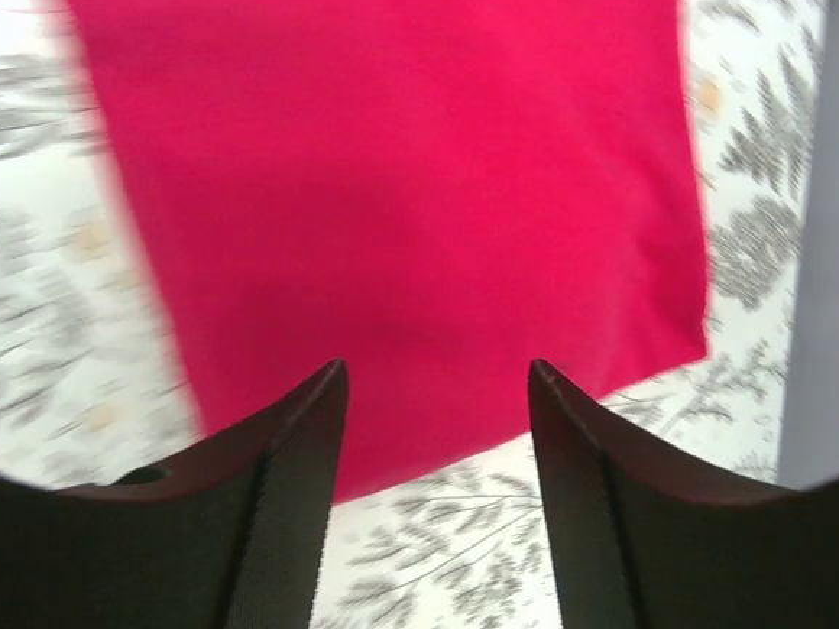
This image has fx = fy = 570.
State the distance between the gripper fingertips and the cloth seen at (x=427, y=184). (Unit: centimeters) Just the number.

10.5

